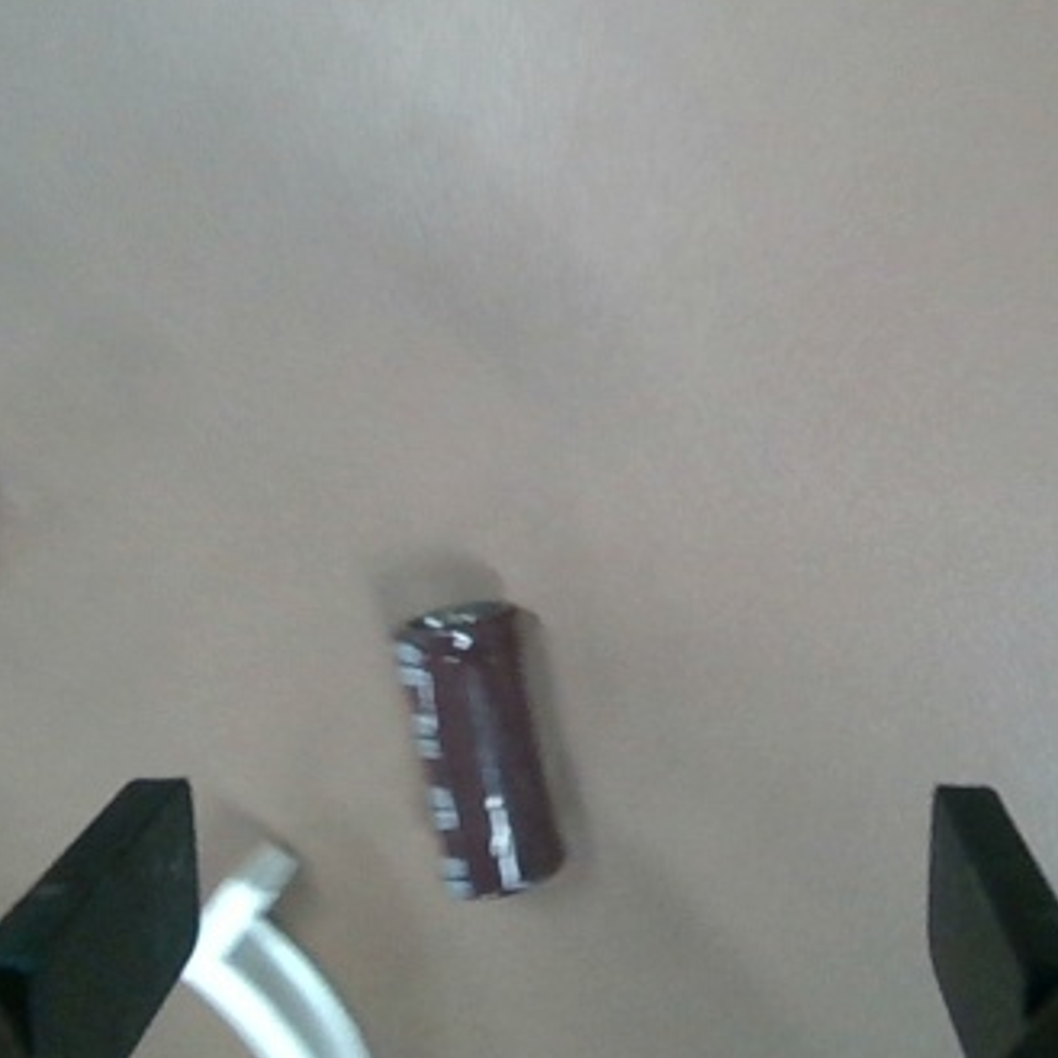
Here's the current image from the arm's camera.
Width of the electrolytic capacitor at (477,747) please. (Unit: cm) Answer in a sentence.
The electrolytic capacitor at (477,747) is approximately 2.6 cm in width.
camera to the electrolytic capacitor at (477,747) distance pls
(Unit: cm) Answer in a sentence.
The electrolytic capacitor at (477,747) appears at a camera distance of 27.6 cm.
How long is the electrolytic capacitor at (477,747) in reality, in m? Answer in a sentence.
The physical length of the electrolytic capacitor at (477,747) comes to roughly 0.064 m.
